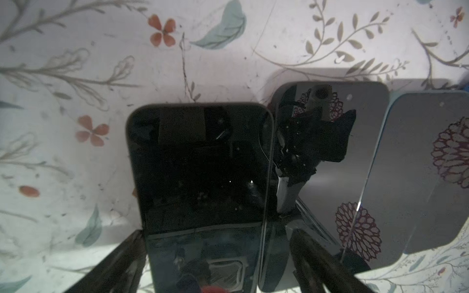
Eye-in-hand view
> how much do we translate the arm in the plane at right angles to the fingers to target the black phone near (200, 178)
[meters] Number only. Use signs: + is right and down.
[-0.012, -0.034]
> What's the along-axis gap between the gripper tips and the black phone near (200, 178) in meters? Number only.
0.008
